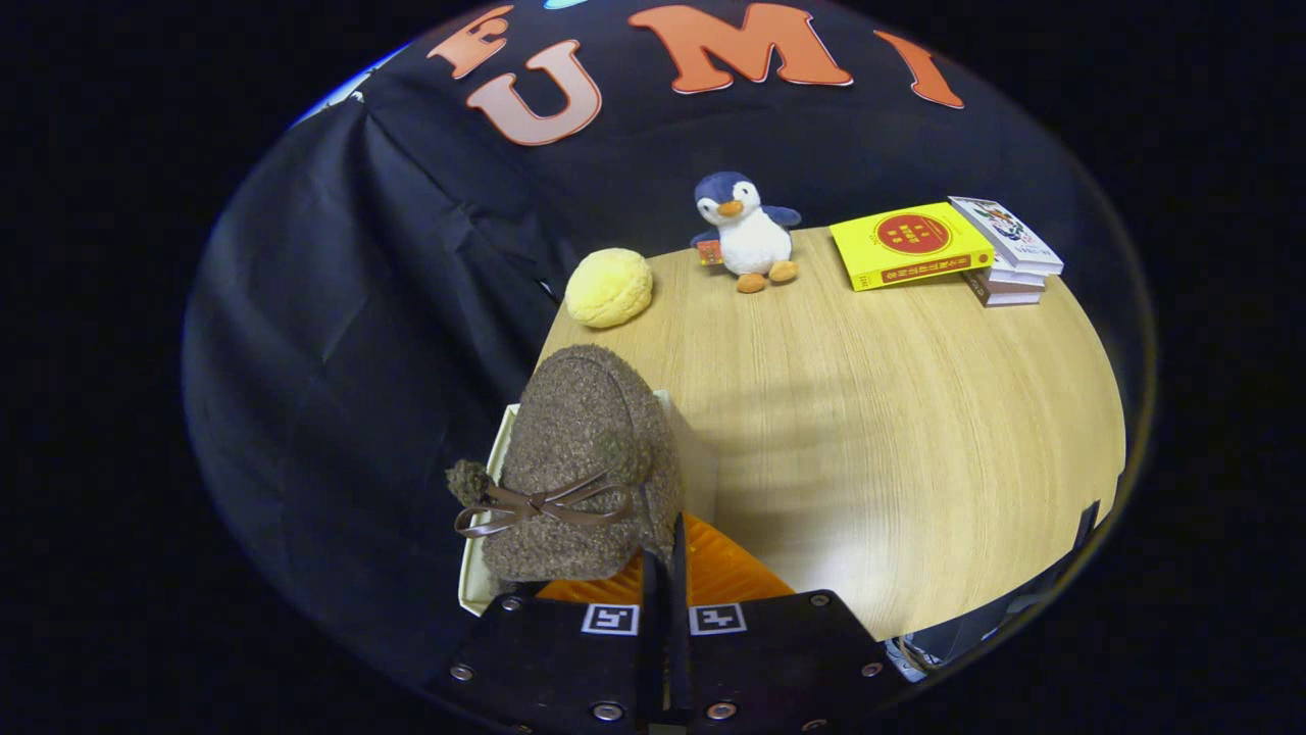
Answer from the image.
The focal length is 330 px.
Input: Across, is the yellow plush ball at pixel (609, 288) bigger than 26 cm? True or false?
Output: false
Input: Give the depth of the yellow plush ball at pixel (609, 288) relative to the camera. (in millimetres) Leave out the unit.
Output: 529
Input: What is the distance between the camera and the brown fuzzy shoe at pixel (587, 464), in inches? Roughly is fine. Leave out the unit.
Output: 5
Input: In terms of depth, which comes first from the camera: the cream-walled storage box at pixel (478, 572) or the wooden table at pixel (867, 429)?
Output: cream-walled storage box
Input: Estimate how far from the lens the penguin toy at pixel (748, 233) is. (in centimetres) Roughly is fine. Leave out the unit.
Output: 47
